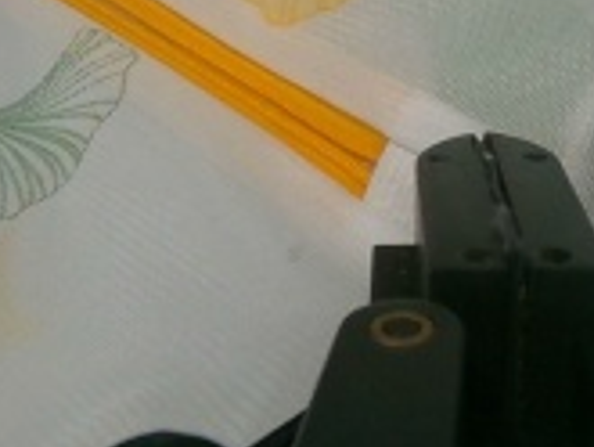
From where the picture was taken, pixel (163, 171) is about 14.3 centimetres away.
From where the picture was taken, pixel (192, 239) is about 13.0 centimetres away.
From where the picture was taken, pixel (563, 401) is about 7.2 centimetres away.
From where the picture was taken, pixel (243, 102) is about 14.2 centimetres away.
From where the picture was taken, pixel (225, 81) is about 14.5 centimetres away.
From where the picture was taken, pixel (505, 55) is about 11.9 centimetres away.
The distance from pixel (225, 81) to pixel (163, 171) is 2.0 centimetres.
Pixel (235, 185) is at a depth of 13.5 centimetres.
